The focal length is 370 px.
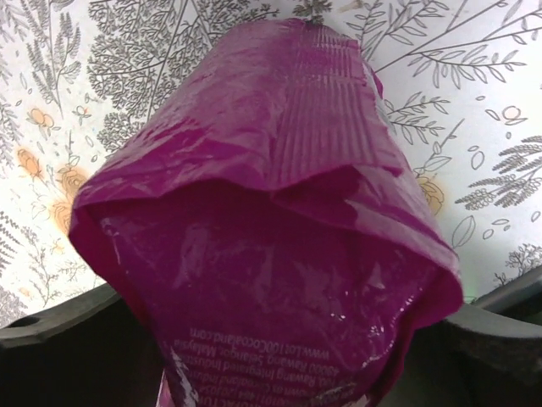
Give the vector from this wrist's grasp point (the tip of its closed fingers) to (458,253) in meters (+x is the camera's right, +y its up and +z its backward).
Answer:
(0.103, -0.006, -0.046)

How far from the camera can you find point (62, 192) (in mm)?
263

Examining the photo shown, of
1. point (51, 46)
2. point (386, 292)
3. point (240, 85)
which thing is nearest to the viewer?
point (386, 292)

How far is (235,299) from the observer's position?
0.06m

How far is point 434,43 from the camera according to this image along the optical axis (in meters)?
0.14

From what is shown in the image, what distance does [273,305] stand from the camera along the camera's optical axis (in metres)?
0.06

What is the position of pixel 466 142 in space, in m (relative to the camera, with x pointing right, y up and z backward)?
(0.086, 0.027, -0.163)

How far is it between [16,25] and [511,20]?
23.7 centimetres

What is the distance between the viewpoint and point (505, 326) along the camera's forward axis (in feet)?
0.22

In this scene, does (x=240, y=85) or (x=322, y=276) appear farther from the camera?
(x=240, y=85)

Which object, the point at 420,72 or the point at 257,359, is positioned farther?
the point at 420,72

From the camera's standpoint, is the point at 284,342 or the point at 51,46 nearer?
the point at 284,342

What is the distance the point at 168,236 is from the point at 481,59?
0.467 ft

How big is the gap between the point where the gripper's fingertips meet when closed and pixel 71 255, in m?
0.23

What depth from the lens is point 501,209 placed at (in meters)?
0.17

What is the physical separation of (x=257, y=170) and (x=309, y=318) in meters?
0.03

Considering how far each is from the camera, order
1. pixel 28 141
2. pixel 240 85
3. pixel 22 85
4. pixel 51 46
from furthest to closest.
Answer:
pixel 28 141
pixel 22 85
pixel 51 46
pixel 240 85

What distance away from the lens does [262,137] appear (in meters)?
0.07

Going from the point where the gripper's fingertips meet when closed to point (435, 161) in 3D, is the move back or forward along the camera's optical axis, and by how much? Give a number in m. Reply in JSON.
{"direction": "forward", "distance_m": 0.023}

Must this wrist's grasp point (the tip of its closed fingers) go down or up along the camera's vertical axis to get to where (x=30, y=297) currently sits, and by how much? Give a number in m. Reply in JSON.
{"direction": "down", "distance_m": 0.077}

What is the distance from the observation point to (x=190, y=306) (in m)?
0.07

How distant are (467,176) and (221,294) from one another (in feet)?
0.49

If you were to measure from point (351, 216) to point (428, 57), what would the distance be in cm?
11.9

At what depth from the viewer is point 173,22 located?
0.560ft

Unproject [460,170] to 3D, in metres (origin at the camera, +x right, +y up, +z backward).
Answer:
(0.087, 0.015, -0.170)

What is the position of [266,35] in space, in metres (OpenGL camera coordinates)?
(-0.002, 0.063, -0.137)

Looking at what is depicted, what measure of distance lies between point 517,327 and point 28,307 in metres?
0.45
